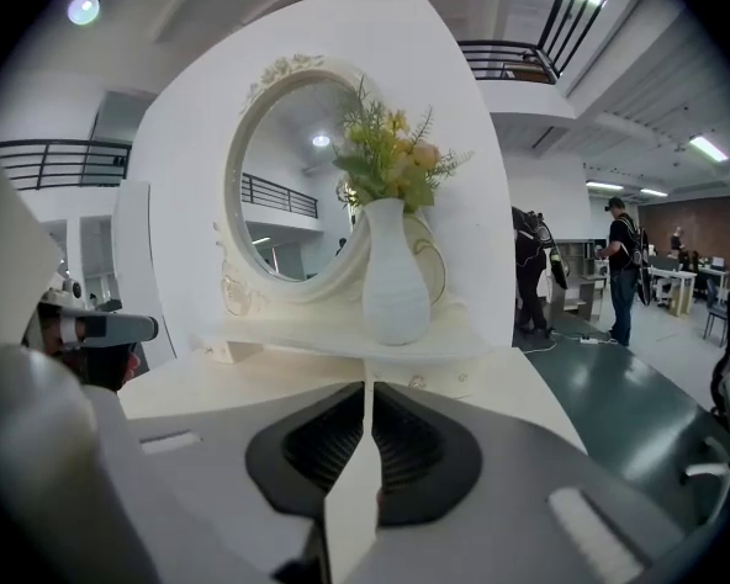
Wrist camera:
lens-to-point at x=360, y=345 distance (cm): 32.7
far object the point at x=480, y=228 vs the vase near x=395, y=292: point at x=480, y=228
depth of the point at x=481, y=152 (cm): 32.2
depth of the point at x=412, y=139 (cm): 23.6
